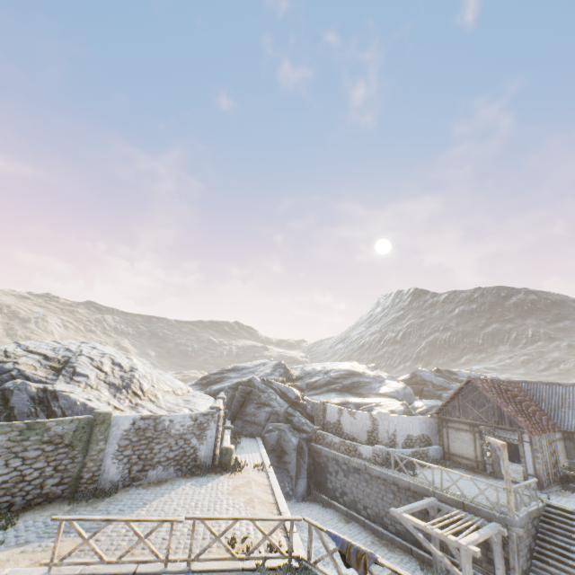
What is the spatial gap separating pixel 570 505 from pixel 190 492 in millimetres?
18776

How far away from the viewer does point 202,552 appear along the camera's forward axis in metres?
8.20

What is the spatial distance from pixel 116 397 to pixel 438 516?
19581mm

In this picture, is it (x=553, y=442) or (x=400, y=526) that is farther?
(x=553, y=442)

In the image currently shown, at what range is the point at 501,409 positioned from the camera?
18.3m

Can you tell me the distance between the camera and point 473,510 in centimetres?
1358

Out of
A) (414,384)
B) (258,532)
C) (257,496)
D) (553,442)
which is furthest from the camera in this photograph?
(414,384)

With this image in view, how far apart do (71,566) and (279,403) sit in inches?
732

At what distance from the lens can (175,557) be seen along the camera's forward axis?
26.5 ft

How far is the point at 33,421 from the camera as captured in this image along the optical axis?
36.5 ft

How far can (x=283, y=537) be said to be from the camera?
32.4ft

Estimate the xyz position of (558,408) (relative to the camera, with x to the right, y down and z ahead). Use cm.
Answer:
(1921, 857, 2039)

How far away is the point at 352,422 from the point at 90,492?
54.5 feet

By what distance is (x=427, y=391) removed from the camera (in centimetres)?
3769

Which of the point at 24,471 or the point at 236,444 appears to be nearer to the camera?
the point at 24,471

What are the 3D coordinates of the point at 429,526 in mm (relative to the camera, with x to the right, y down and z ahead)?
(5864, 9922, 11914)

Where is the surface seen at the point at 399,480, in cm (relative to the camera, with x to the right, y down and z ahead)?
(651, 1122, 1673)

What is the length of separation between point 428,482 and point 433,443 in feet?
21.3

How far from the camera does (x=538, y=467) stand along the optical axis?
16531mm

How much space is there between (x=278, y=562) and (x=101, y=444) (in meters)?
8.74

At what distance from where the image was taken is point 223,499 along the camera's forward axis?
1241 cm

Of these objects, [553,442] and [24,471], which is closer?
[24,471]

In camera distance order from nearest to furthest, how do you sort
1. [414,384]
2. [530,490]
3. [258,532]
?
[258,532] < [530,490] < [414,384]
